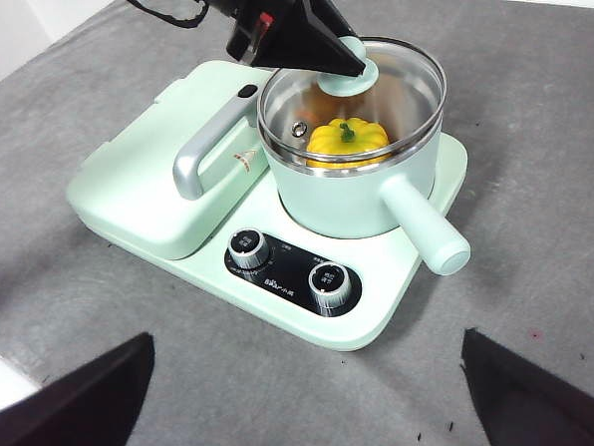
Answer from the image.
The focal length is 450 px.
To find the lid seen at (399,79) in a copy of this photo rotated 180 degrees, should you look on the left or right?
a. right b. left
b
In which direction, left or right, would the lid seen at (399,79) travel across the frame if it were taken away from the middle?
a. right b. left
a
